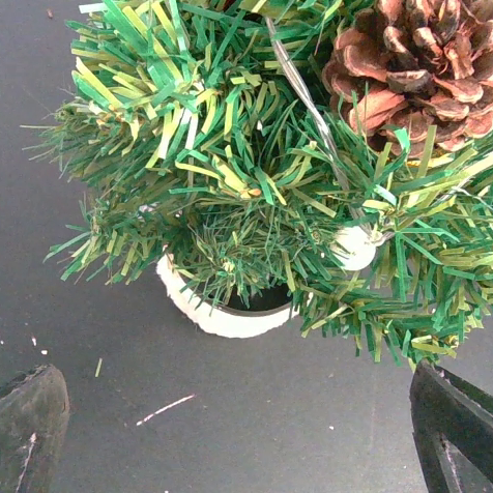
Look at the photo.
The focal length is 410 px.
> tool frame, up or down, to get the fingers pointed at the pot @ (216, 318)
down
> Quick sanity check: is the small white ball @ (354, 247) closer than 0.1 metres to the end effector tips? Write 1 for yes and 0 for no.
1
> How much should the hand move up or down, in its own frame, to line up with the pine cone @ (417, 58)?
0.070 metres up
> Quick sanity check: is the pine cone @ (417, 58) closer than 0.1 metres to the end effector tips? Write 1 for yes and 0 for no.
1
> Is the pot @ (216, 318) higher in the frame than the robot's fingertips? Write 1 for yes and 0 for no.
1
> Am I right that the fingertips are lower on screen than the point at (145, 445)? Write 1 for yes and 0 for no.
0
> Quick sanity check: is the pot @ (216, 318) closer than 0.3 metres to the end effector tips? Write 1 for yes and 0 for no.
1
